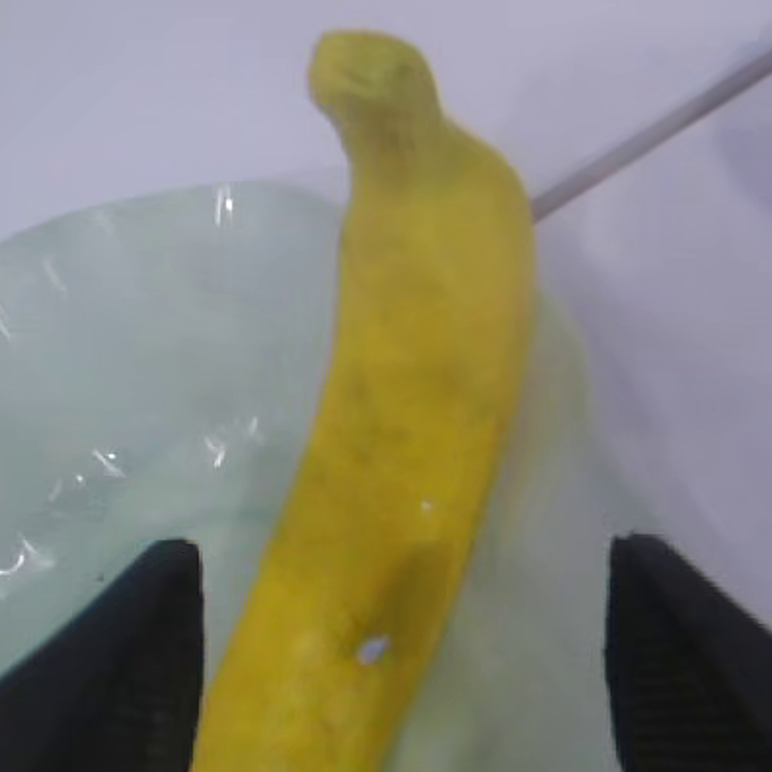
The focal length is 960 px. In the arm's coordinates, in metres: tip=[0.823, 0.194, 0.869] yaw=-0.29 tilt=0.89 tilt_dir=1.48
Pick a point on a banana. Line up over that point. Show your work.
Banana: at (334, 642)
Where the gripper would land: (503, 715)
Gap right in the image ≈ -0.025 m
Gap up in the image ≈ 0.008 m
Image right, in the arm's axes = (cos(yaw), sin(yaw)) = (cos(-0.29), sin(-0.29)) = (0.958, -0.286)
Image up, in the arm's axes = (-sin(yaw), cos(yaw)) = (0.286, 0.958)
Move = gap right × image right + gap up × image up = -0.025 × (0.958, -0.286) + 0.008 × (0.286, 0.958) = (-0.022, 0.015) m
New position = tip + move = (0.823, 0.194) + (-0.022, 0.015) = (0.801, 0.209) m
Distance to move = √((-0.022)² + 0.015²) = 0.027 m
Lined up already (within 0.02 m)? 0.027 ≥ 0.02, so no
